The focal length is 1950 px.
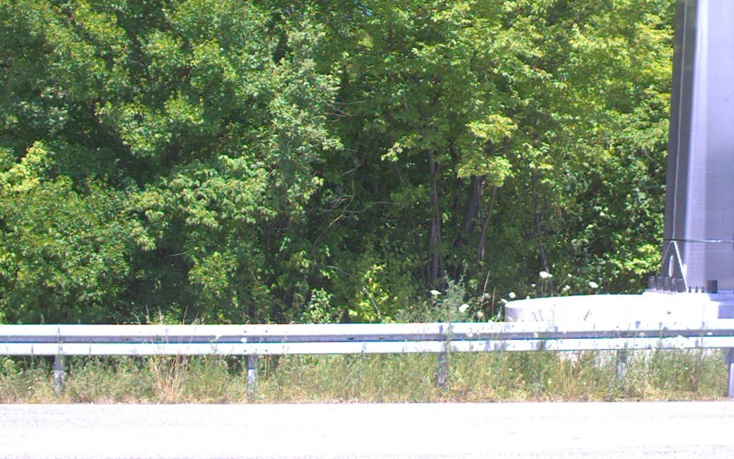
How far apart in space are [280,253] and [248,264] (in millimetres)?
2149

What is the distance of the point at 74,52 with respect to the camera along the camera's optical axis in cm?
2273

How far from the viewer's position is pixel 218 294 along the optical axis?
2246cm

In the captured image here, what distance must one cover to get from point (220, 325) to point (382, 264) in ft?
13.4

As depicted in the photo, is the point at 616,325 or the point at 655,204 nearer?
the point at 616,325

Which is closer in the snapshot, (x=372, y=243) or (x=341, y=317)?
(x=341, y=317)

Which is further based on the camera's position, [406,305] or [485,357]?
[406,305]

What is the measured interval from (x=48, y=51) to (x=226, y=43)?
7.14ft

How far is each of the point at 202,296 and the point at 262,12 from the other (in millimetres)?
3697

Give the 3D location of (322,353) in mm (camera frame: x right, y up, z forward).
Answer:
(-470, -1286, 20336)

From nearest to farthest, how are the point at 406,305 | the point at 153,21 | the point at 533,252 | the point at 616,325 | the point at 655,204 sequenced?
the point at 616,325
the point at 153,21
the point at 406,305
the point at 533,252
the point at 655,204

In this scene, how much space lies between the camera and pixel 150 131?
22129mm

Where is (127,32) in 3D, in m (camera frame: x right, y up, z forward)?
(-2.67, 2.18, 21.76)

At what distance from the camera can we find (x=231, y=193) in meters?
21.7

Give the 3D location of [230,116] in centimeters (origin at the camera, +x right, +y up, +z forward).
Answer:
(-154, 127, 2209)

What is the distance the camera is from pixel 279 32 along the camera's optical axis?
22.0 meters

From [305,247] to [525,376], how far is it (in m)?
4.36

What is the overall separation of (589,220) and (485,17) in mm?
6990

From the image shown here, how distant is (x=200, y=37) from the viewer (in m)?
22.2

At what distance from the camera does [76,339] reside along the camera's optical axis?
20138 millimetres

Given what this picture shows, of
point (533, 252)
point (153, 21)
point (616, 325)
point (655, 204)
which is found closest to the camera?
point (616, 325)

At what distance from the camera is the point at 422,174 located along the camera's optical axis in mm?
25253

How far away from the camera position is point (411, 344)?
20.4 metres
